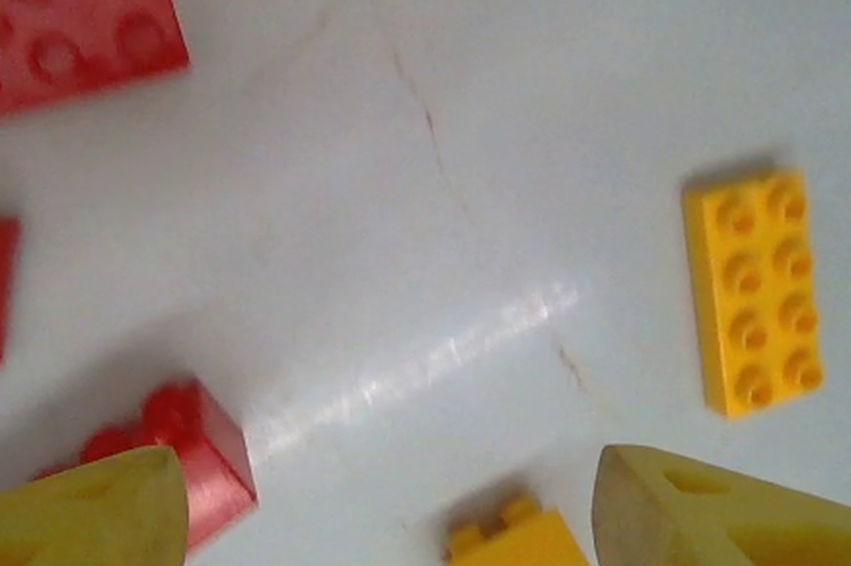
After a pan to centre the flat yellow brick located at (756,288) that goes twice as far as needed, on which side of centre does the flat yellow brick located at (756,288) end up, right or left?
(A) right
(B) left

(B) left

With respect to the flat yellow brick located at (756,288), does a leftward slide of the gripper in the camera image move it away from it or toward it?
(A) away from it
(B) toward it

(A) away from it

